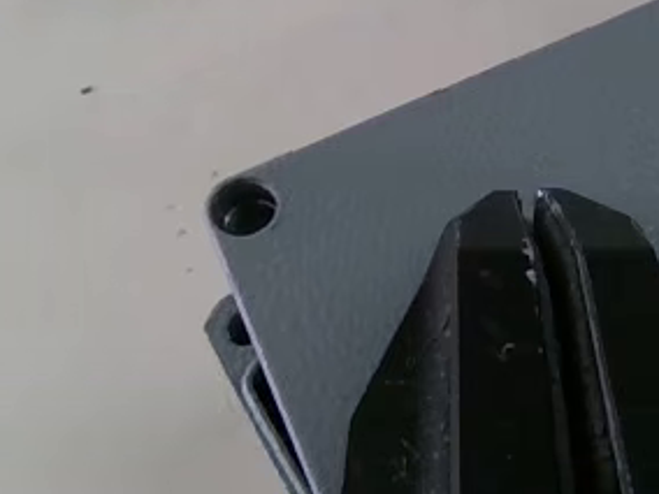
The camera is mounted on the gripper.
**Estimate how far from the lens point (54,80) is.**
about 195 millimetres

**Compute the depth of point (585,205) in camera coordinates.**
about 97 millimetres

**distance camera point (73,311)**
about 170 millimetres

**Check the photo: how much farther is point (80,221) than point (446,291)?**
about 97 millimetres

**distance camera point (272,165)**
about 112 millimetres

